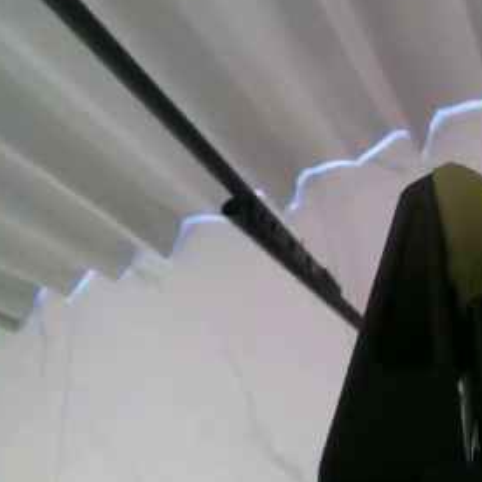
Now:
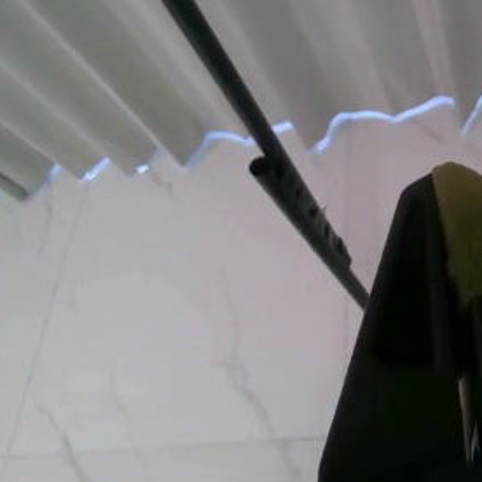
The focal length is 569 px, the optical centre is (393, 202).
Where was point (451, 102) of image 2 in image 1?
[405, 133]
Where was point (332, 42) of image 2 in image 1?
[281, 104]
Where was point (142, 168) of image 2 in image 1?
[127, 271]
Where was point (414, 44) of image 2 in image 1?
[357, 88]
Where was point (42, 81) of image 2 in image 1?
[14, 205]
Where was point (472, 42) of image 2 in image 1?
[409, 73]
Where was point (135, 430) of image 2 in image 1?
out of view
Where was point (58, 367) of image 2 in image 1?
out of view
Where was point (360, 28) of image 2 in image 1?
[303, 85]
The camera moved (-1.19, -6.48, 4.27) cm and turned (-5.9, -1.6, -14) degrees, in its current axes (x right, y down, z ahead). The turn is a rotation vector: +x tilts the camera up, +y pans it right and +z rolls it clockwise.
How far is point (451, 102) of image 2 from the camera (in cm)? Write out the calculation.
Match in image 1: (405, 133)
Lens distortion: small
Without the rotation = (405, 133) rotated by (5.9, 1.6, 14) degrees = (445, 80)
Parallax in y = 80 - 102 = -22 px
Pixels from centre = 80 - 202 = -122 px
Depth = (focal length * move down - pixels from centre * move ahead) / parallax = (569 * (-6.48) - (-122) * 4.27) / (-22) = (-3687.12 - (-520.94)) / (-22) = -3166.18 / (-22) = 143.9 cm
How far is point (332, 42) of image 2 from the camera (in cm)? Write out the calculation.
Match in image 1: (281, 104)
Lens distortion: small
Without the rotation = (281, 104) rotated by (5.9, 1.6, 14) degrees = (329, 20)
Parallax in y = 20 - 42 = -22 px
Pixels from centre = 20 - 202 = -182 px
Depth = (focal length * move down - pixels from centre * move ahead) / parallax = (569 * (-6.48) - (-182) * 4.27) / (-22) = (-3687.12 - (-777.14)) / (-22) = -2909.98 / (-22) = 132.3 cm
